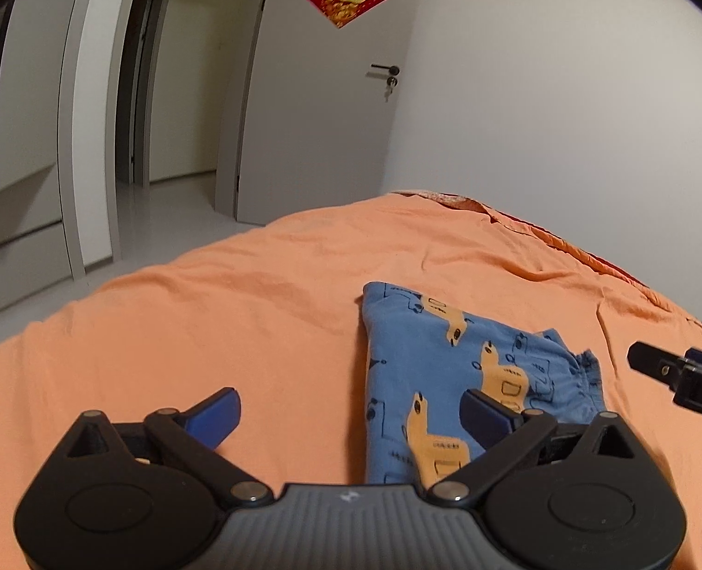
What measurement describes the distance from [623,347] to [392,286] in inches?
13.70

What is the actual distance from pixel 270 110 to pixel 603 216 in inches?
72.69

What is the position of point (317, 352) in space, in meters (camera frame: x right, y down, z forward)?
(-0.025, 0.050, 0.254)

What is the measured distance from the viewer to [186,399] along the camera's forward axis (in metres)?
0.191

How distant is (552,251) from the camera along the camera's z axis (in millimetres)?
657

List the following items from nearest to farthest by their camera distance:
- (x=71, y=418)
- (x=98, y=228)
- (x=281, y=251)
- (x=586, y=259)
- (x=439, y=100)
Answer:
(x=71, y=418)
(x=281, y=251)
(x=586, y=259)
(x=98, y=228)
(x=439, y=100)

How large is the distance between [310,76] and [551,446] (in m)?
1.972

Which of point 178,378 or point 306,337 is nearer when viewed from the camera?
point 178,378

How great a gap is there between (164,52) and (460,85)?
2.478 meters

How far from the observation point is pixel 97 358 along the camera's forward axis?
0.195 metres

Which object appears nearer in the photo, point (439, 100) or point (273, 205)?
point (439, 100)

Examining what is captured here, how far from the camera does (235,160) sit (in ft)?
6.306

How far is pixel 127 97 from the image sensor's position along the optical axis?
2.353m

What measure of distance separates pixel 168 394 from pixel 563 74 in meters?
1.941

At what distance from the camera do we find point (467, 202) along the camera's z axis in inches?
29.82

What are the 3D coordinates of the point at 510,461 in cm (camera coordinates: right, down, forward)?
(3.7, 4.0, 6.6)

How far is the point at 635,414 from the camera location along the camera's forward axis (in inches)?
9.52

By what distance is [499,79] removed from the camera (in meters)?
1.425

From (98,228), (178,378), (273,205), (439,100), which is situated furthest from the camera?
(273,205)

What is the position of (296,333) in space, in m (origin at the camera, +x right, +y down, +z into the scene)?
(-0.043, 0.038, 0.268)

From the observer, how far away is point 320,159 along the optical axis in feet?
6.054

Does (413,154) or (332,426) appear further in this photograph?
(413,154)

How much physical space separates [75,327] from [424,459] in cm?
27.6
